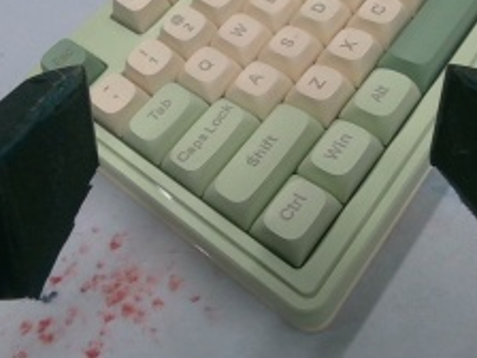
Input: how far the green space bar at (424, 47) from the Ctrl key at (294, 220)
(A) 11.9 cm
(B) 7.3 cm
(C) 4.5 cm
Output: (B)
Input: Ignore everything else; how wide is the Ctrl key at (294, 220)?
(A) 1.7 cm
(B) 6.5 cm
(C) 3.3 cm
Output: (A)
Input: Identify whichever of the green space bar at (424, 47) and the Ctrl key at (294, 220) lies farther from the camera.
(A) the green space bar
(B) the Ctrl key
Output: (A)
